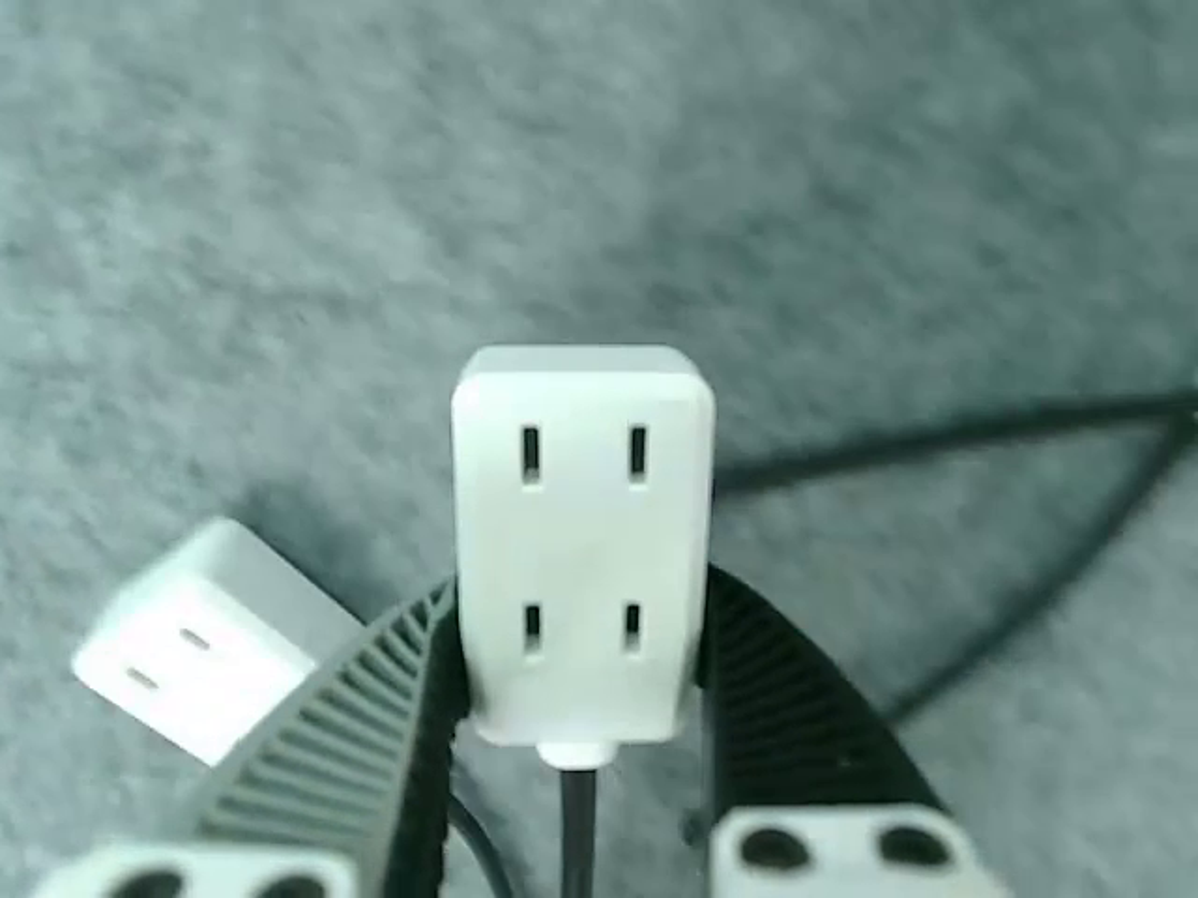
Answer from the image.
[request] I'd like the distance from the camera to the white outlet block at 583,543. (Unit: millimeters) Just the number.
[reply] 104
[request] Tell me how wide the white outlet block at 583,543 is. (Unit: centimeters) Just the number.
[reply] 3.1
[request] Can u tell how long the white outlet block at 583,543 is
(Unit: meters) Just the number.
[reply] 0.058
